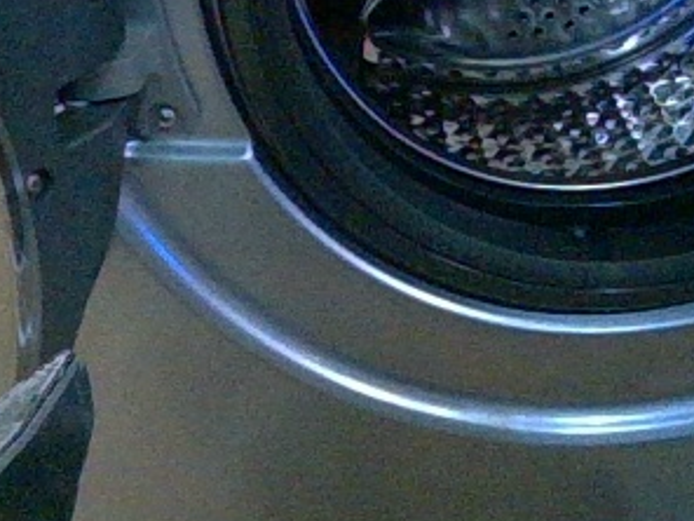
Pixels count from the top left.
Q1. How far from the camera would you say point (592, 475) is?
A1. 56 centimetres.

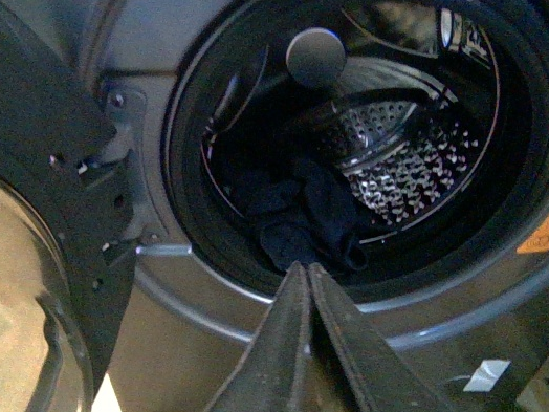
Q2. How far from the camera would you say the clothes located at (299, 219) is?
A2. 53 centimetres.

